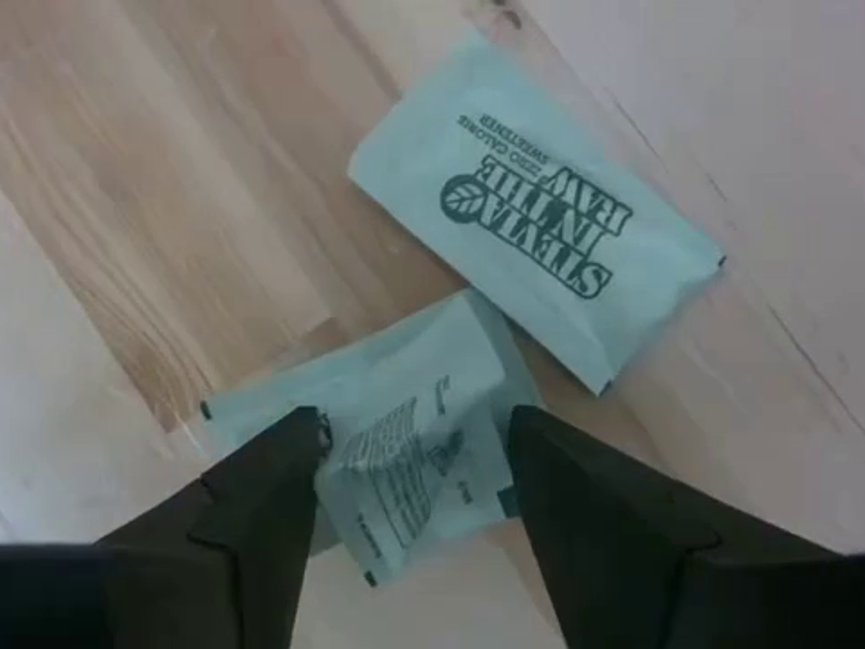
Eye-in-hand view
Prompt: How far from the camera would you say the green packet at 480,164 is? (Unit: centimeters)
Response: 10.8

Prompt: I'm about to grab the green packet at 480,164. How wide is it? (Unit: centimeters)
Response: 3.3

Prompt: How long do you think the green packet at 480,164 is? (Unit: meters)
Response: 0.063

